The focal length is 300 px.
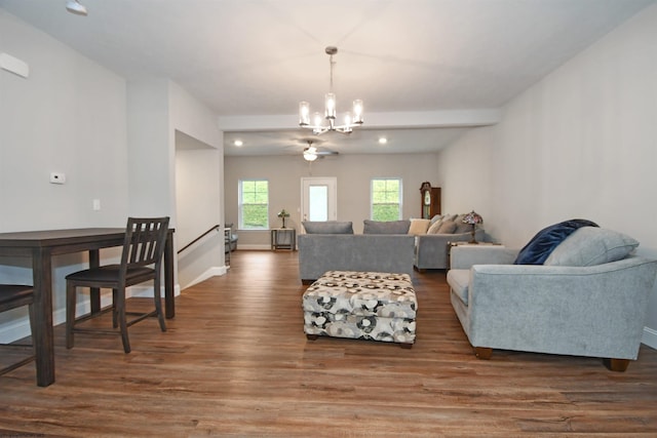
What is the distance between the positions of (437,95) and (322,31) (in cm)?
212

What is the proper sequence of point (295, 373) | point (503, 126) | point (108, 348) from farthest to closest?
point (503, 126) → point (108, 348) → point (295, 373)

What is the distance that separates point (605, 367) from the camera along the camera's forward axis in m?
1.99

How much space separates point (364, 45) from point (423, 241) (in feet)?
10.0

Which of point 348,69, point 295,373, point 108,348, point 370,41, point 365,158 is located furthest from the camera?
point 365,158

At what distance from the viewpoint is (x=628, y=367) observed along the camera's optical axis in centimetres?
199

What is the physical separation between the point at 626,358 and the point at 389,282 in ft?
5.10

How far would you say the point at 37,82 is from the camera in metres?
2.60

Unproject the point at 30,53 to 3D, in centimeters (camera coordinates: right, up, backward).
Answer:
(-251, 139, -253)

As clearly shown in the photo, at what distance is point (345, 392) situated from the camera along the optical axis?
5.66 ft

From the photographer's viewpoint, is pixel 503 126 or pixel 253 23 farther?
pixel 503 126

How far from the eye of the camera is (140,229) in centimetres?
231

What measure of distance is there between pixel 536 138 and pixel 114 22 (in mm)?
4464

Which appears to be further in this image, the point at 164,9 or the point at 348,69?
the point at 348,69

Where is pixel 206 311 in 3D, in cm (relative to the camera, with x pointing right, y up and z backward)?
(-127, -96, -315)

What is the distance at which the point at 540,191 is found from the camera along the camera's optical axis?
11.7ft

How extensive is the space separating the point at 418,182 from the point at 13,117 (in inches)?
300

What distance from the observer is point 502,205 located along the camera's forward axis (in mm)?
4531

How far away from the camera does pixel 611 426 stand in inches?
57.2

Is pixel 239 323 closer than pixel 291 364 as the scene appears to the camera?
No

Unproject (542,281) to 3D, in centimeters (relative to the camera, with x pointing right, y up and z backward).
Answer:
(137, -40, -193)

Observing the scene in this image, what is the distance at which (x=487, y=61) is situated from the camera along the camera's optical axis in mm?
3064

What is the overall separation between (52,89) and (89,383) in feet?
8.45
